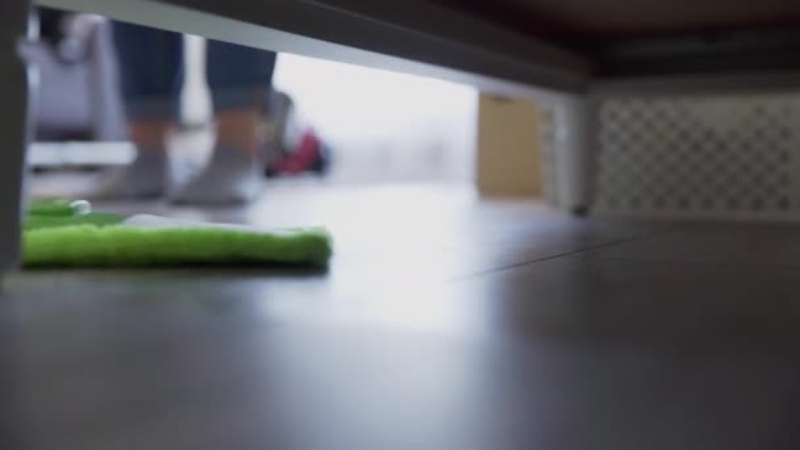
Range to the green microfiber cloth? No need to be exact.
Around 115 centimeters.
